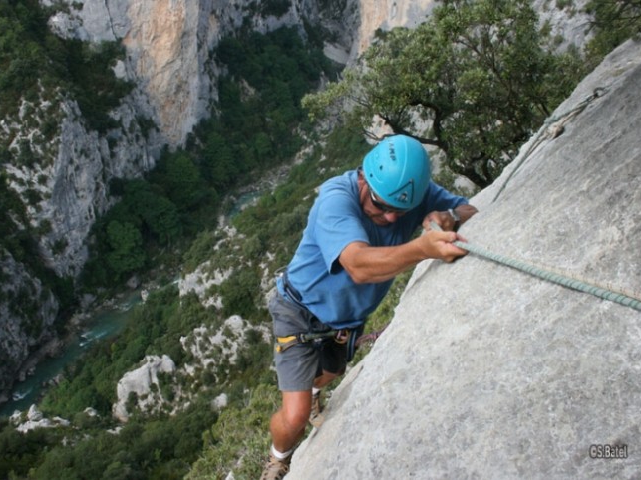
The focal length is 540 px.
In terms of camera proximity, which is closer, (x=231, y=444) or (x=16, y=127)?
(x=231, y=444)

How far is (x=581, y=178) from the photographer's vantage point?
10.2ft

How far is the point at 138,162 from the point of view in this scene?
6237 centimetres

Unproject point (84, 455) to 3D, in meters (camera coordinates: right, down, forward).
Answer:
(-12.24, 11.18, 27.32)

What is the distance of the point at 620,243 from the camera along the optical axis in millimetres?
2640

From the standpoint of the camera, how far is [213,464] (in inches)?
310

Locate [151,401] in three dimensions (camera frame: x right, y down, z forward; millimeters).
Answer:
(-12169, 11626, 38039)

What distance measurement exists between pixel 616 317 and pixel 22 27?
2532 inches

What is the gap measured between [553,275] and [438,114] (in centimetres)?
787

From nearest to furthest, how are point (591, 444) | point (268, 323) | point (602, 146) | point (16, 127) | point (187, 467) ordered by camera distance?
1. point (591, 444)
2. point (602, 146)
3. point (187, 467)
4. point (268, 323)
5. point (16, 127)

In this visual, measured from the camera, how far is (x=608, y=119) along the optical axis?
337 centimetres

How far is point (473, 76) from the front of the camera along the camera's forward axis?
28.8 ft

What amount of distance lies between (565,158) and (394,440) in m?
2.03

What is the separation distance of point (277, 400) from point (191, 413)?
25633mm

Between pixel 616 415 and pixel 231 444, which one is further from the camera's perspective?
pixel 231 444

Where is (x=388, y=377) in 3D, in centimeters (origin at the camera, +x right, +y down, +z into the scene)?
(40, 81, 316)

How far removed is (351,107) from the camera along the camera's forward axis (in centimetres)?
1142

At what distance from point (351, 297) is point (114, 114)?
61864mm

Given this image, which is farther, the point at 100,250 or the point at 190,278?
the point at 100,250

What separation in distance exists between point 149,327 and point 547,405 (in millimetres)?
45609

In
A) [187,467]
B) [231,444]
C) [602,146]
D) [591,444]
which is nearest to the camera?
[591,444]

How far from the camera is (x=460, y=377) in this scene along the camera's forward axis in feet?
9.07

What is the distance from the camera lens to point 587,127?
11.6ft
